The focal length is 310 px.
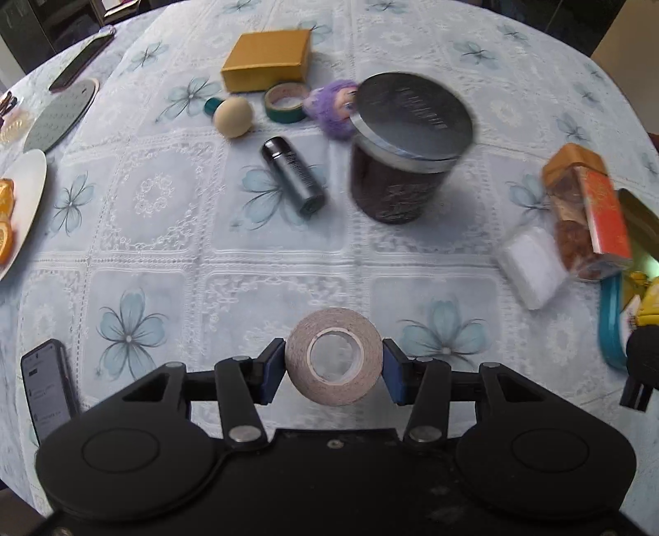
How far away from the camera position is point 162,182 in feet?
0.809

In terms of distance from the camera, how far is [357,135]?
0.165 meters

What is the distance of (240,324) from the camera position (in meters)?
0.214

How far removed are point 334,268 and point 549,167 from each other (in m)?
0.244

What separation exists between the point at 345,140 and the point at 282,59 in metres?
0.111

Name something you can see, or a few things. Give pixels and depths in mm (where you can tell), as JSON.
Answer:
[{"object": "beige bandage roll", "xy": [334, 356], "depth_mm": 208}, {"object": "dark lidded jar", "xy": [406, 144], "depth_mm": 155}, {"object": "gold box", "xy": [266, 60], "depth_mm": 251}, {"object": "phone", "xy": [45, 388]}, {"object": "purple plush toy", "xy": [334, 107], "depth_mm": 236}]

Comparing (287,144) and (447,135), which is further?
(287,144)

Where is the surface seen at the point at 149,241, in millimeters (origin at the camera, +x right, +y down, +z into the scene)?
(-162, -26, 230)

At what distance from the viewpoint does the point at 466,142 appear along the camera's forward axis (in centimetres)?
15.8

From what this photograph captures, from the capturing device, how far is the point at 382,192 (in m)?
0.200

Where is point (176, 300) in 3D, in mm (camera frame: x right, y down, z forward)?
(-125, 22, 217)

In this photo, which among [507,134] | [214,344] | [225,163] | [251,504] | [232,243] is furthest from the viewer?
[507,134]

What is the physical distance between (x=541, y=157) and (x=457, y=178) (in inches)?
5.26

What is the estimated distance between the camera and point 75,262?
221mm

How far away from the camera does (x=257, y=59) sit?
25.2cm

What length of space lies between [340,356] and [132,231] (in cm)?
21.0

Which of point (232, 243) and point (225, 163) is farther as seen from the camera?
point (225, 163)

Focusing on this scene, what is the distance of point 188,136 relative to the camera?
10.29 inches
